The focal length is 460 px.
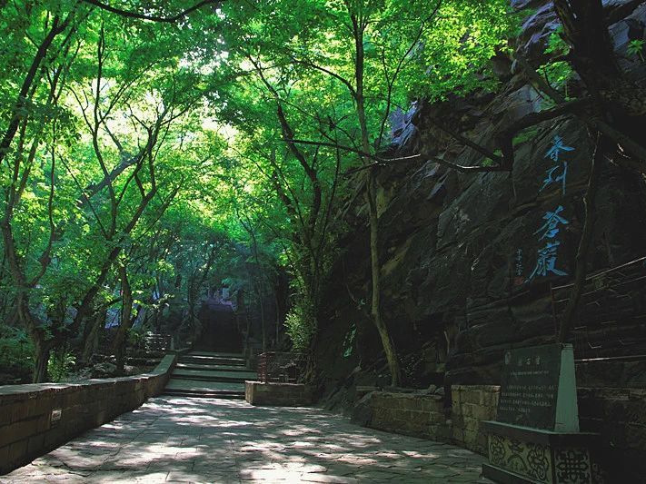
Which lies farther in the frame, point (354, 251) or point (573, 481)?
point (354, 251)

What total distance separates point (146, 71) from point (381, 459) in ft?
34.7

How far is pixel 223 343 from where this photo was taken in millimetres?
32781

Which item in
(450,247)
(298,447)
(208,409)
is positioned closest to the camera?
(298,447)

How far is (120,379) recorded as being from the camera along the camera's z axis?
917 cm

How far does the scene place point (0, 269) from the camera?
45.8ft

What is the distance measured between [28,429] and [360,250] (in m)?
12.6

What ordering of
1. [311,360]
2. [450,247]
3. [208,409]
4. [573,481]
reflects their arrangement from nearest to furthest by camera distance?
1. [573,481]
2. [450,247]
3. [208,409]
4. [311,360]

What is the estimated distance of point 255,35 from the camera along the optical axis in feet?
35.7

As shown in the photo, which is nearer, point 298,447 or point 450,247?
point 298,447

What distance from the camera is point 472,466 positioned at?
523 centimetres

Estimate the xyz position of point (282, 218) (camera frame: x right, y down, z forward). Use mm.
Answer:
(-1585, -914, 17752)

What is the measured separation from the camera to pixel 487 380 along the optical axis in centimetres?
731

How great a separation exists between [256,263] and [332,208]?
916cm

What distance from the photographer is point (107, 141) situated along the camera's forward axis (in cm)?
1609

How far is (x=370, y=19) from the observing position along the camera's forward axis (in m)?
9.91

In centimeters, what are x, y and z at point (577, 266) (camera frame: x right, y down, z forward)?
(238, 23, 431)

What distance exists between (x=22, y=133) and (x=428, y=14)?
7.34m

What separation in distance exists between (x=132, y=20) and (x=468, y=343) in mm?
7140

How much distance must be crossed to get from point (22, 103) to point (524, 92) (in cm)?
1003

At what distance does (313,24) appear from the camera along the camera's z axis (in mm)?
9639

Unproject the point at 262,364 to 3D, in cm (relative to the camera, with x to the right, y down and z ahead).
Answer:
(-199, 400, 1497)

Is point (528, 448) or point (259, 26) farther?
point (259, 26)
